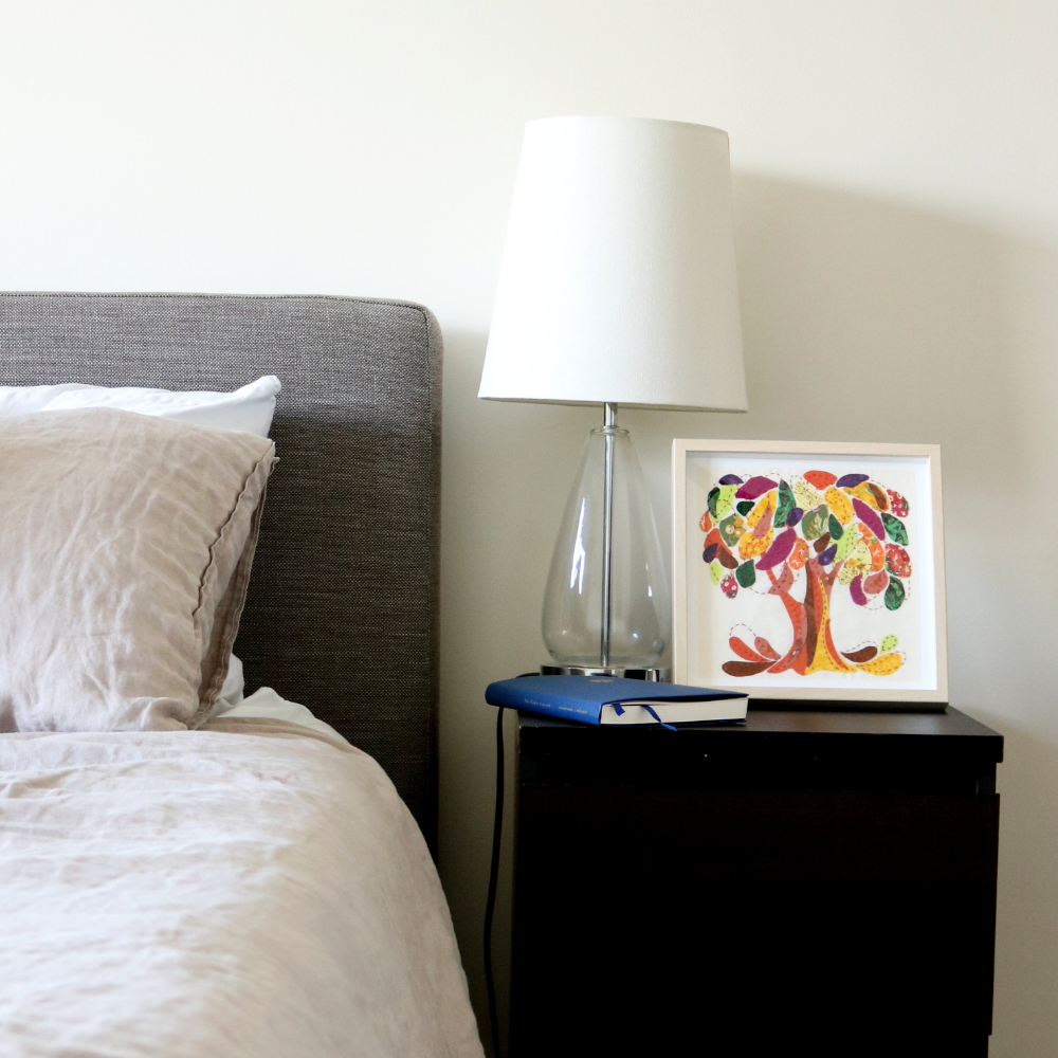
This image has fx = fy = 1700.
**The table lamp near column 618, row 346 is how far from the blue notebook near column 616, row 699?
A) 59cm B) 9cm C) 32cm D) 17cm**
C

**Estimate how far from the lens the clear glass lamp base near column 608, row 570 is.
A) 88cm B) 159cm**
B

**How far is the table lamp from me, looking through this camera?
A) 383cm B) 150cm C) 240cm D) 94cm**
B

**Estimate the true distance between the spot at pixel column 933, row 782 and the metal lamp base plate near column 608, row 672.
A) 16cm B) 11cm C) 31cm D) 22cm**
C

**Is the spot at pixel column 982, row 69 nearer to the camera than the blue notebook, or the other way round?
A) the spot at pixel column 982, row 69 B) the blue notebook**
B

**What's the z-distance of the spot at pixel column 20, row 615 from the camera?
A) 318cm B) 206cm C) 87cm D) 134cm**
D

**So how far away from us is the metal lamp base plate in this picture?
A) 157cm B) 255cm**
A

